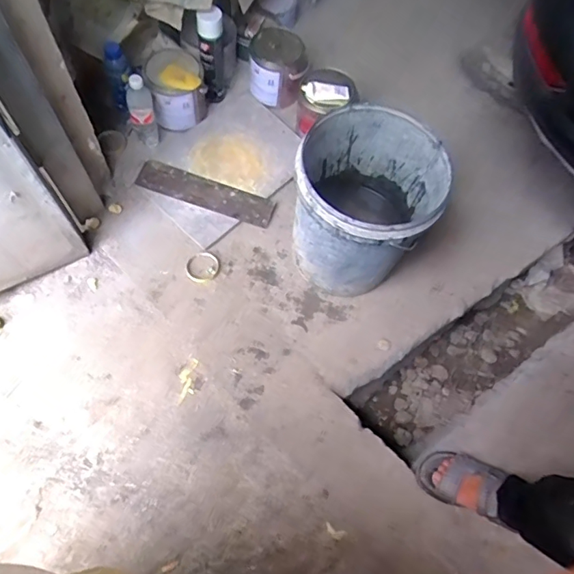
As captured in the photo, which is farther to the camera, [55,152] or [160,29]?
[160,29]

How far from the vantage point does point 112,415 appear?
115.3cm

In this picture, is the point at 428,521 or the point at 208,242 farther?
the point at 208,242

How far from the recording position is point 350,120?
1053 mm

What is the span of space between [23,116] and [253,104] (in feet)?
2.331

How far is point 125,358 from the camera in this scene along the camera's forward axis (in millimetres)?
1184

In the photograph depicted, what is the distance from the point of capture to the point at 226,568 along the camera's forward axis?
103.2 centimetres

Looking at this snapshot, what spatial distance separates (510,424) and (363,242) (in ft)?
1.981

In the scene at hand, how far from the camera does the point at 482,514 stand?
101.7cm

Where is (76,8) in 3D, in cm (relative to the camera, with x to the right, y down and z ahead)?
(-50.3, -66.6, 119.6)

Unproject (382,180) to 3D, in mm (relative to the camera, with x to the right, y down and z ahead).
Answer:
(229, -257, 1199)

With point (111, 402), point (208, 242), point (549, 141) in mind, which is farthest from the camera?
point (208, 242)

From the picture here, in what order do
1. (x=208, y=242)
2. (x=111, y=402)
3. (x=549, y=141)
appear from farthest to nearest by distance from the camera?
(x=208, y=242) → (x=111, y=402) → (x=549, y=141)

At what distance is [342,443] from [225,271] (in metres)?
0.503

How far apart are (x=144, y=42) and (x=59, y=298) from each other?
72.6cm

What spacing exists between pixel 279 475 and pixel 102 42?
114.1 centimetres

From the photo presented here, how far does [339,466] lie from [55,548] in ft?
2.088

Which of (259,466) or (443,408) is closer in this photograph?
(259,466)

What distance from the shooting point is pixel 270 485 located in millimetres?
1080

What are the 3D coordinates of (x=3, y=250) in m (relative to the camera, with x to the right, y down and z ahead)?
(-0.636, -0.082, 1.120)

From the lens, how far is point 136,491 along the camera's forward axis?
1.102 metres

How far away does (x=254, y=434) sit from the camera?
3.657 ft

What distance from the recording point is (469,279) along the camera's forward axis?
4.450 ft
